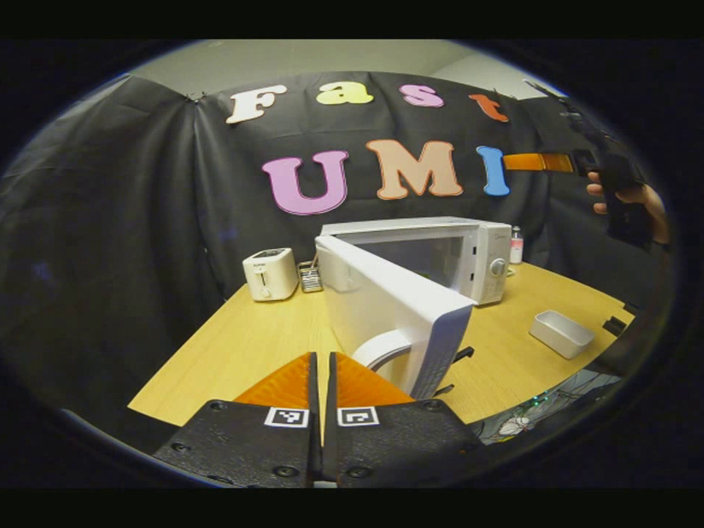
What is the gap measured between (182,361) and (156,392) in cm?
11.5

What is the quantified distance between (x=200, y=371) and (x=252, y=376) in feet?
0.363

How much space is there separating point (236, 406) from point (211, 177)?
2.983 ft

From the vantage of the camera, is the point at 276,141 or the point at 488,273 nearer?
the point at 488,273

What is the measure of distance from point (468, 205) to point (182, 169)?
1.127 m

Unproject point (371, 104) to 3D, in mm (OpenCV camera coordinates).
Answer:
(103, -729, 734)

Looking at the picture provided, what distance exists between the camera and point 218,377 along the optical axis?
315 millimetres

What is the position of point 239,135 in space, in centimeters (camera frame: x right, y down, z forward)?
(-40.8, -56.6, 68.7)

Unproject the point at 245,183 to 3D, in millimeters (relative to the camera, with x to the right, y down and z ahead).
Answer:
(-379, -337, 740)

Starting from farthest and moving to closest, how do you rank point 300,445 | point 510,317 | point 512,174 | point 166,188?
point 512,174, point 166,188, point 510,317, point 300,445

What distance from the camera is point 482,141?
0.762 meters

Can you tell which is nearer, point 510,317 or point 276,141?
point 510,317

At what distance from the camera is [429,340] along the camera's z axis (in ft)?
0.383

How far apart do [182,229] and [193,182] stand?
21.8cm

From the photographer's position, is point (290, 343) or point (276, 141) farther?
point (276, 141)

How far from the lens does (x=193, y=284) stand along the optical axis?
73.4cm

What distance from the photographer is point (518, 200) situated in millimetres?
781

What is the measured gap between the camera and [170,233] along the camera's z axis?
628 mm

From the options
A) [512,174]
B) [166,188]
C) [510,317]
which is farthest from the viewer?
[512,174]

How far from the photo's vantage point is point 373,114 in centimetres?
74.6

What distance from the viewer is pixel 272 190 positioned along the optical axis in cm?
76.4

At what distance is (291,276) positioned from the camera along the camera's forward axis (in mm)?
725

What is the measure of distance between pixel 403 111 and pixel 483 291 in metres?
0.830
